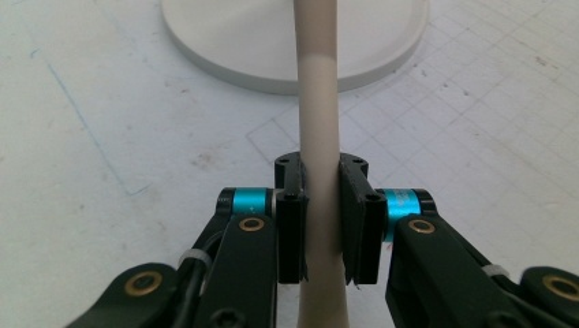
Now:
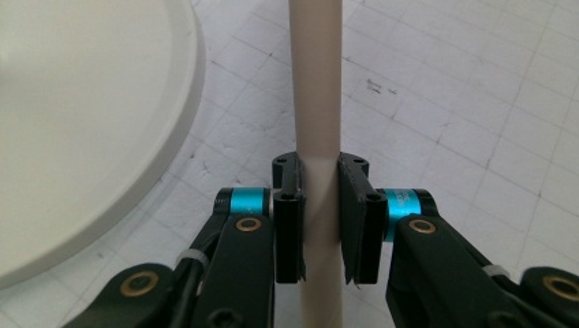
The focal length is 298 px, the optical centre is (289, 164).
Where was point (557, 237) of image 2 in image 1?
out of view
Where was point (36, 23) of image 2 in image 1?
out of view
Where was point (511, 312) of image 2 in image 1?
on the gripper
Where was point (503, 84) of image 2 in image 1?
out of view
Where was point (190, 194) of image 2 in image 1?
[413, 84]
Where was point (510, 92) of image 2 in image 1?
out of view
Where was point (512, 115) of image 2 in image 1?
out of view
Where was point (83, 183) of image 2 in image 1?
[358, 54]
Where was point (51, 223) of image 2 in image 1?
[339, 67]
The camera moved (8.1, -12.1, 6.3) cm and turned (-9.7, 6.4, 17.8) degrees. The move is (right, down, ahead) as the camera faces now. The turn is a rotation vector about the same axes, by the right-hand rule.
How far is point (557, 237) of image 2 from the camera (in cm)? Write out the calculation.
In image 1: out of view, so can't triangulate
Depth by eye ~ 12.5 cm
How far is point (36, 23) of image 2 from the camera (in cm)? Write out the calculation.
In image 1: out of view, so can't triangulate
Depth by eye ~ 15.1 cm
